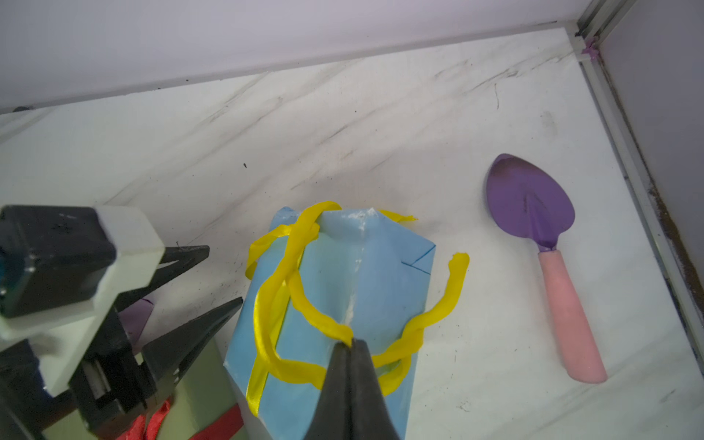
What depth would a depth sensor at the camera report for the surface at x=514, y=424?
The surface at x=514, y=424 sits about 217 mm away.
What's the camera depth reading for the surface at x=552, y=81?
That's 310 mm.
depth check: the surface at x=549, y=304 beyond the surface at x=540, y=90?
No.
distance from camera to the surface at x=318, y=385?
Roughly 98 mm from the viewpoint.
Need the farther of the surface at x=492, y=342 and the surface at x=164, y=379 from the camera.
That's the surface at x=492, y=342.
Please determine how far apart the surface at x=514, y=424 and the surface at x=549, y=304 are.
Around 103 mm.
What is the direct line distance between the surface at x=318, y=385 and the surface at x=540, y=90?
It's about 389 mm.
